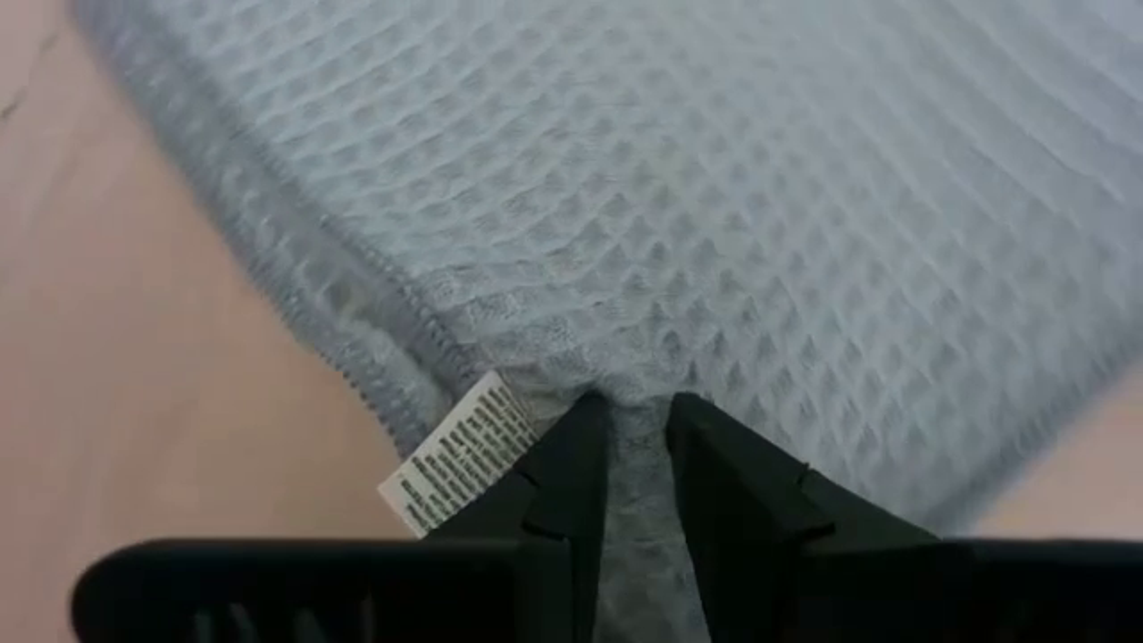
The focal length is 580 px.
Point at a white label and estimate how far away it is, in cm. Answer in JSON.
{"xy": [456, 456], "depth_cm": 11.7}
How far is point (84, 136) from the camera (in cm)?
12.3
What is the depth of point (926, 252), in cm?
13.2
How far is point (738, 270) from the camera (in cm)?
12.9
